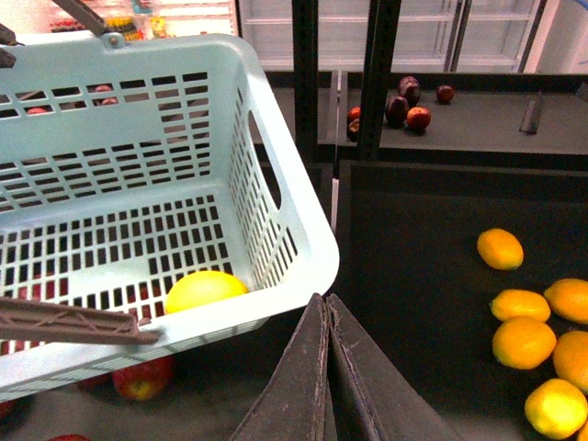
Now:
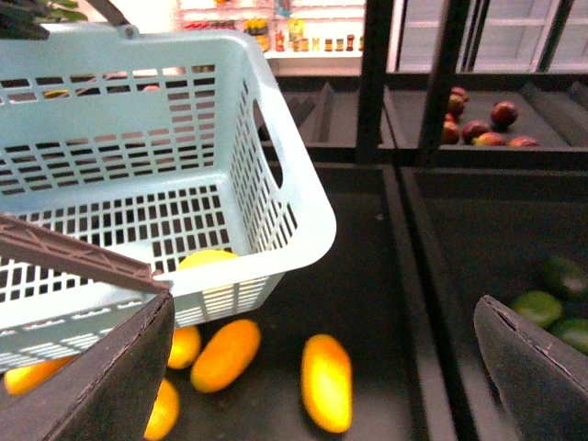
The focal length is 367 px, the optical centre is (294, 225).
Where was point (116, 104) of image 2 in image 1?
[103, 117]
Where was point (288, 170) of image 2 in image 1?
[286, 192]
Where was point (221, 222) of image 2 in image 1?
[220, 235]
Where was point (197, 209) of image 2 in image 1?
[194, 221]
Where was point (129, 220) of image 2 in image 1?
[123, 236]
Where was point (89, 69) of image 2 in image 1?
[73, 82]
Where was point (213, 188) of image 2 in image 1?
[210, 199]
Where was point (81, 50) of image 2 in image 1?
[62, 63]
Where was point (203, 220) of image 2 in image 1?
[201, 234]
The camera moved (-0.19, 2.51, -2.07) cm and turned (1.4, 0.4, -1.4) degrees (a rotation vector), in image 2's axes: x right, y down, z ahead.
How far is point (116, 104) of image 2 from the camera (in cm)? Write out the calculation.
Match in image 1: (103, 117)
Lens distortion: small
Corrected for the turn = (103, 117) rotated by (-1.4, -0.4, 1.4) degrees = (104, 122)
Disparity in y = 122 - 104 = 18 px
Pixels from centre = 122 - 225 = -103 px
Depth = (focal length × move down - pixels from centre × move ahead) / disparity = (367 × 2.51 - (-103) × (-2.07)) / 18 = (921.17 - 213.21) / 18 = 707.96 / 18 = 39.3 cm
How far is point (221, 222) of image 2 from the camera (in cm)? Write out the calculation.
Match in image 1: (220, 235)
Lens distortion: small
Corrected for the turn = (220, 235) rotated by (-1.4, -0.4, 1.4) degrees = (217, 242)
Disparity in y = 242 - 222 = 20 px
Pixels from centre = 242 - 225 = 17 px
Depth = (focal length × move down - pixels from centre × move ahead) / disparity = (367 × 2.51 - 17 × (-2.07)) / 20 = (921.17 - (-35.19)) / 20 = 956.36 / 20 = 47.8 cm
